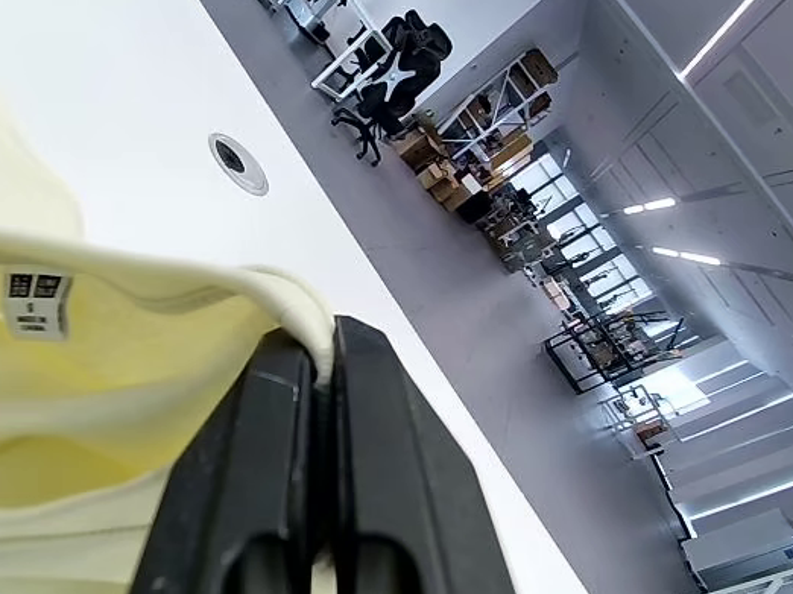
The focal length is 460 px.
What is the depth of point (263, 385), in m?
0.069
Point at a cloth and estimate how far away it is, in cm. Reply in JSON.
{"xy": [6, 459], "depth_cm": 11.5}
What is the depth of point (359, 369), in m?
0.071
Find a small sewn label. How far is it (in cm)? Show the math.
Pixel: (37, 292)
Endpoints: (4, 301), (65, 306)
Size in the image = √((65 − 4)² + (306 − 301)²) = 61 px
True size ≈ 1.3 cm
Depth = focal length × true size / size in the image = 460 × 1.3 / 61 = 9.8 cm
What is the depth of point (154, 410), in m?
0.096
